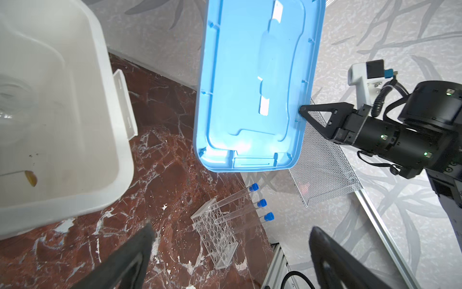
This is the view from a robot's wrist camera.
In a left-to-right scan of the image, is the white bin located at <68, 124> met before or after the midpoint? Before
Would a gripper entering from the right border of the photo reach the white bin located at <68, 124> sooner than one entering from the left border? No
